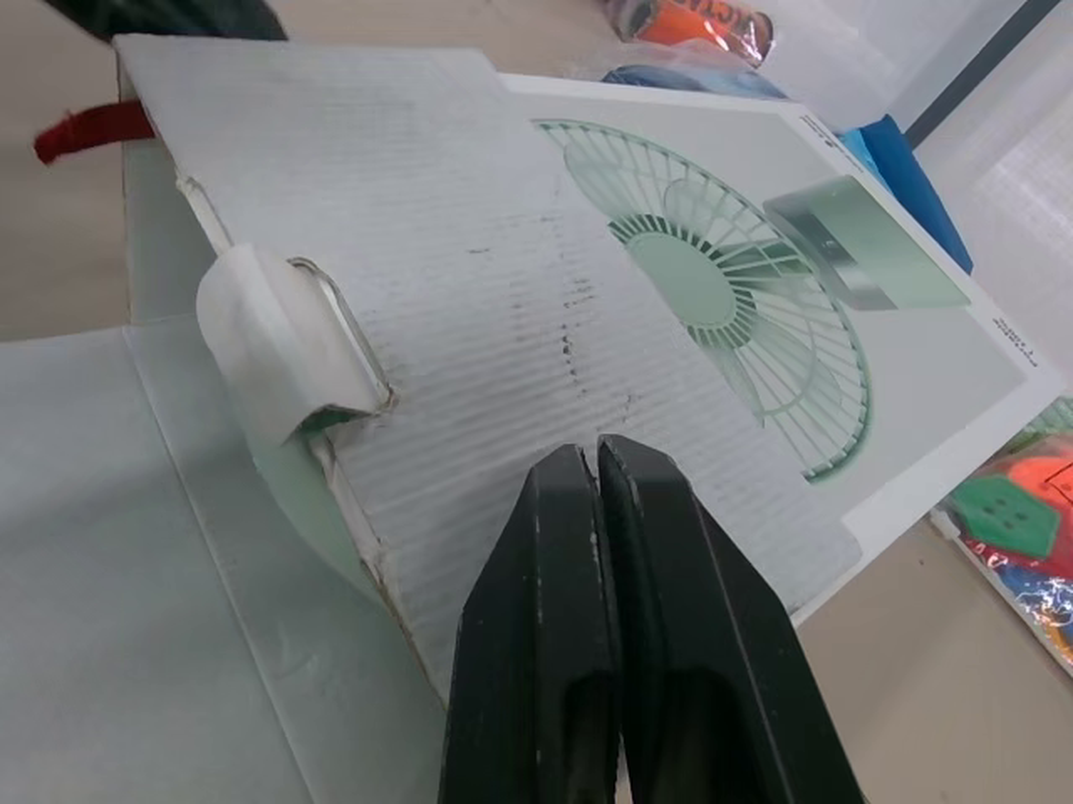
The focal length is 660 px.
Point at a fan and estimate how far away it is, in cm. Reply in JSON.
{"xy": [740, 285], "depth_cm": 16.6}
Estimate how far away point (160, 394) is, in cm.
16.3
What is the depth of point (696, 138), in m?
0.203
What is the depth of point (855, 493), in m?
0.138
